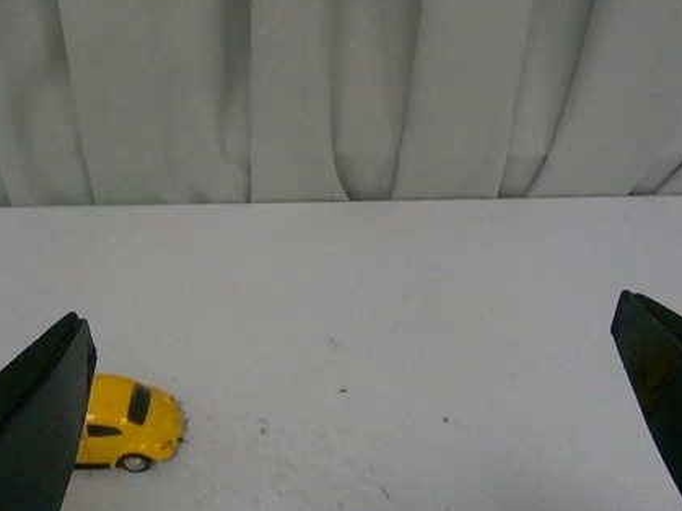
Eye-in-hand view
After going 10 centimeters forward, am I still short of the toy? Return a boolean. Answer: True
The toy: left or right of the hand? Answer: Left
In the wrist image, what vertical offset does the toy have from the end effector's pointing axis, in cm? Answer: Down 20.4 centimeters
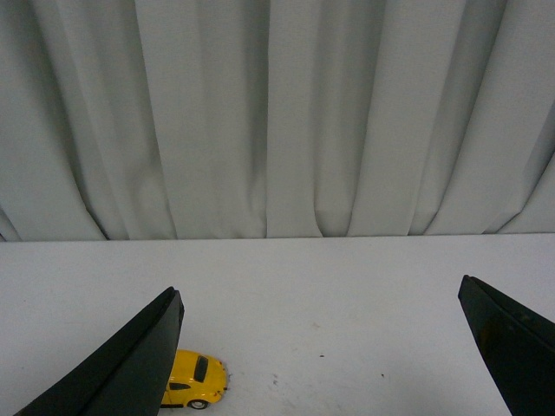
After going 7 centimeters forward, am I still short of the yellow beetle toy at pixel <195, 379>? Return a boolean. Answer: True
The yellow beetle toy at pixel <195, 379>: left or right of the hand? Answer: Left
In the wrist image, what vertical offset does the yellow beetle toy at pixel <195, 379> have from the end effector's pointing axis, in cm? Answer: Down 22.9 centimeters
